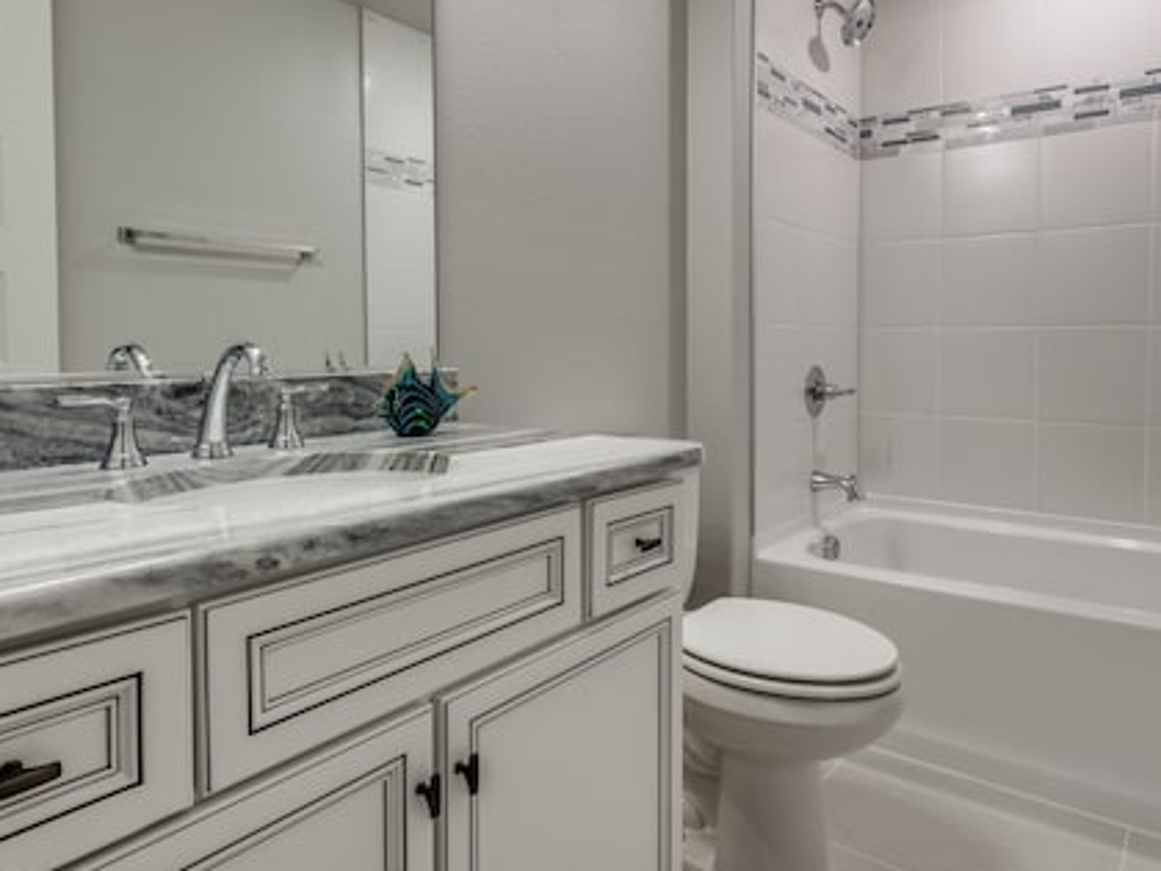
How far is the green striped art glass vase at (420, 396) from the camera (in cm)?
122.9
